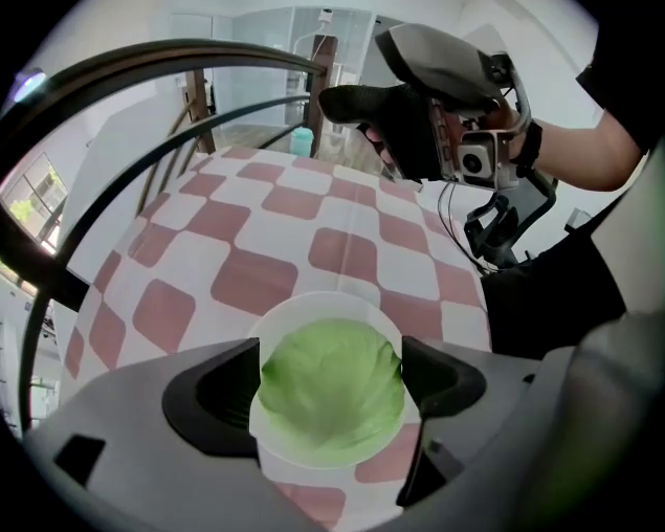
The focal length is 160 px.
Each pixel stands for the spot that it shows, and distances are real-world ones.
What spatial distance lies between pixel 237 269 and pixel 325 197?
0.574ft

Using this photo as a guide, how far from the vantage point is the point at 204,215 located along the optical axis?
19.3 cm

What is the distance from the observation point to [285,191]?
242mm

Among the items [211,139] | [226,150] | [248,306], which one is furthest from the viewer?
[211,139]

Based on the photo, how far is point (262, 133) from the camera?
2.24 m

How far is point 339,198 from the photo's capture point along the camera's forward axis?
0.837 feet

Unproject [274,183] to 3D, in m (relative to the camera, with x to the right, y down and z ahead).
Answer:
(-0.100, -0.143, 0.248)

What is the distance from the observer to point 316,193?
0.25 meters

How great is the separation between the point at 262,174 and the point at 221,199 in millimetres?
91

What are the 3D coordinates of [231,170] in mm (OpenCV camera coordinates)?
(-199, -189, 254)

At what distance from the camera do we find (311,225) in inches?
8.42

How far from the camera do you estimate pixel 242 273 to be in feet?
0.53

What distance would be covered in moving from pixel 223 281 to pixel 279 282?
0.06 meters

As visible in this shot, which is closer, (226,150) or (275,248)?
(275,248)

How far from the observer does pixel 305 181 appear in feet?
0.86

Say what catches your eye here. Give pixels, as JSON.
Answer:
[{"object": "white dish", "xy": [324, 303]}]

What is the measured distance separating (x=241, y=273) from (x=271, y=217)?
0.303 feet

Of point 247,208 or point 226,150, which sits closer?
point 247,208
